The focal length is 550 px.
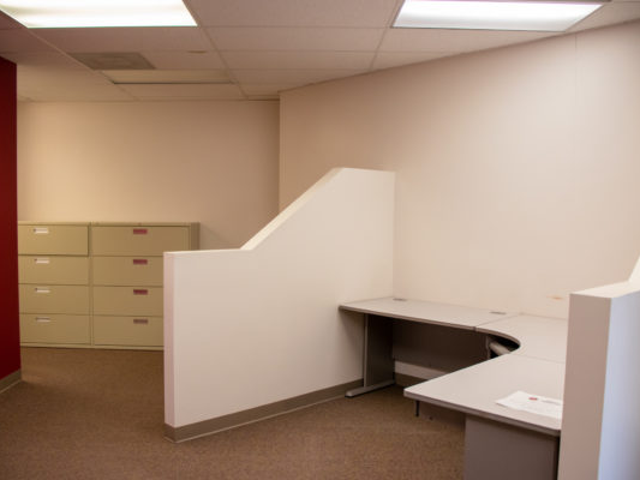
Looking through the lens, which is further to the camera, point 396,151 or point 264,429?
point 396,151

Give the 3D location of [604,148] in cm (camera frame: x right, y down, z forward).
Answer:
(162, -52, 312)

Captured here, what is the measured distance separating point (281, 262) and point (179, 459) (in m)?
1.27

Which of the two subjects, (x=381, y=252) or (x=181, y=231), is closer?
(x=381, y=252)

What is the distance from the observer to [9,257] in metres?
3.85

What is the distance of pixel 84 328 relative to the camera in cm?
511

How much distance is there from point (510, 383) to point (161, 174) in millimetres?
4318

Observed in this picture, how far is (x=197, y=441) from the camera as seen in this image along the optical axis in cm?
305

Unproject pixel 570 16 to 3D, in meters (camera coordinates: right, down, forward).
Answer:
(1.37, -1.22, 2.99)

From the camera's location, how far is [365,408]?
3.62 m

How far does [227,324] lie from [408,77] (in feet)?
7.29

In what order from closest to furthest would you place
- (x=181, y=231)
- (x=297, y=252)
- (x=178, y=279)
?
(x=178, y=279) → (x=297, y=252) → (x=181, y=231)

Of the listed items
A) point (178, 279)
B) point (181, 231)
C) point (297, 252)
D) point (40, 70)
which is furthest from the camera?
point (181, 231)

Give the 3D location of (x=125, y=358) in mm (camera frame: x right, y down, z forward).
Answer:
(-1710, 1040, 4822)

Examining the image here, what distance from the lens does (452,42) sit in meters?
3.46

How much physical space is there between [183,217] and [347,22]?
119 inches

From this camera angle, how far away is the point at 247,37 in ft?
11.2

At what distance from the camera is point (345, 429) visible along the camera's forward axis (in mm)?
3267

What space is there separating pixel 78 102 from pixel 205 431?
3860mm

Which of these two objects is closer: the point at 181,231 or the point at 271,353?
the point at 271,353

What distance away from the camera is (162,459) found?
283cm

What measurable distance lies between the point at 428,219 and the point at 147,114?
314 cm

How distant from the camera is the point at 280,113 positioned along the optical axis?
16.7 feet
